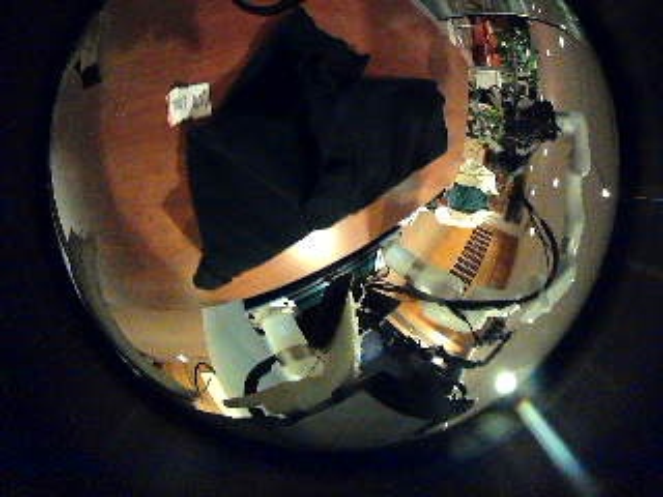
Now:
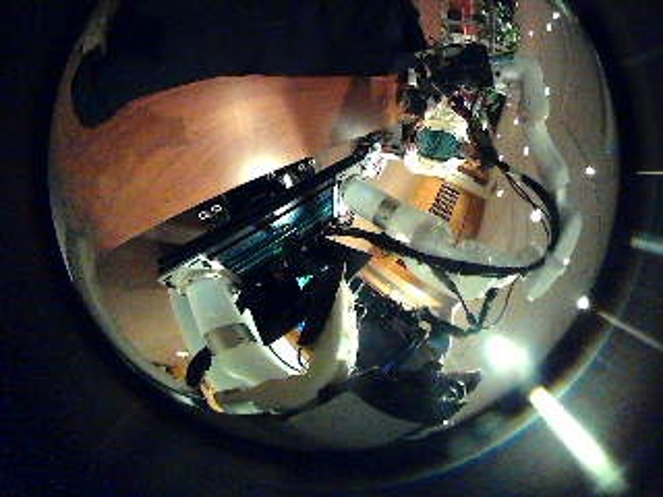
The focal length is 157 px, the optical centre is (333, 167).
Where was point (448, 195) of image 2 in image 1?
[481, 237]
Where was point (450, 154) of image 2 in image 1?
[478, 206]
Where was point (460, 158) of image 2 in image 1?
[488, 209]
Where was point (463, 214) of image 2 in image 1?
[495, 256]
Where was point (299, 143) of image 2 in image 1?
[365, 236]
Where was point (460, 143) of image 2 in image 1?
[487, 196]
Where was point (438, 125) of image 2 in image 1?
[466, 179]
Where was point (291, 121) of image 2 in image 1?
[363, 226]
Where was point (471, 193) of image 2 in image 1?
[505, 233]
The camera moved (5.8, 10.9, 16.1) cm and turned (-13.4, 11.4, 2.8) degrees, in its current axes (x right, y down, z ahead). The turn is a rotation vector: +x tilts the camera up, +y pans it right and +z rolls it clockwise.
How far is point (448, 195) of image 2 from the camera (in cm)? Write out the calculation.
Match in image 1: (481, 237)
Lens distortion: too large to triangulate
Estimated depth ≈ 508.2 cm
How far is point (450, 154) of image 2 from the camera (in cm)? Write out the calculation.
Match in image 1: (478, 206)
Lens distortion: too large to triangulate
Estimated depth ≈ 98.9 cm
